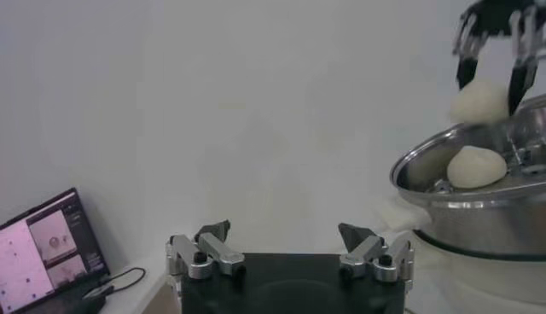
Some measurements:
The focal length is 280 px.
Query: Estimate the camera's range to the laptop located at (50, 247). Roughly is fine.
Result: 0.76 m.
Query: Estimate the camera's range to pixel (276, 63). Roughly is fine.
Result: 0.68 m.
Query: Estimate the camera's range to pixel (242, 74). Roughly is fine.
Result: 0.70 m.
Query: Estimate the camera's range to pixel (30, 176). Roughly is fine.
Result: 0.80 m.
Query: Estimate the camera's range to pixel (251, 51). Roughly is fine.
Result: 0.68 m.
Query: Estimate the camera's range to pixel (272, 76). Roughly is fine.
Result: 0.69 m.
